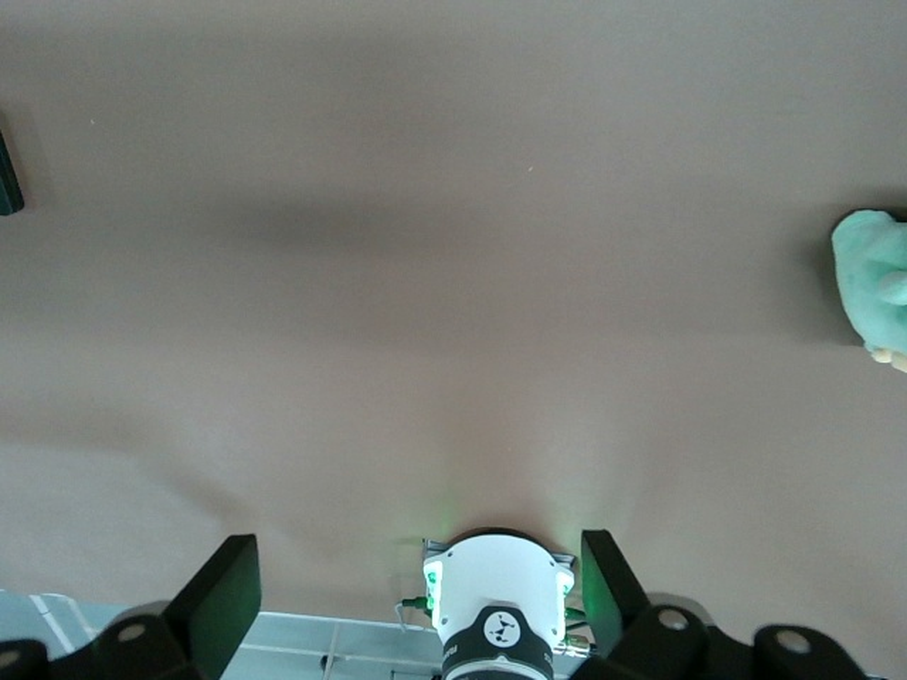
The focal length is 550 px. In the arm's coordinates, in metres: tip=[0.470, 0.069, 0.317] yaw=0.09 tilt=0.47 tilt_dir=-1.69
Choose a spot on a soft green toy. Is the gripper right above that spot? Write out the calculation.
Soft green toy: at (868, 240)
Where the gripper would land: (479, 196)
Error right in the picture ≈ 0.282 m
Error up in the picture ≈ -0.015 m
Picture right, in the arm's axes = (cos(yaw), sin(yaw)) = (cos(0.09), sin(0.09)) = (0.996, 0.090)
Picture up, in the arm's axes = (-sin(yaw), cos(yaw)) = (-0.090, 0.996)
Move = error right × picture right + error up × picture up = 0.282 × (0.996, 0.090) + (-0.015) × (-0.090, 0.996) = (0.282, 0.010) m
Target = tip + move = (0.470, 0.069) + (0.282, 0.010) = (0.752, 0.079) m
Length of the move = √(0.282² + 0.010²) = 0.282 m
Lined up (within 0.02 m)? 0.282 ≥ 0.02, so no
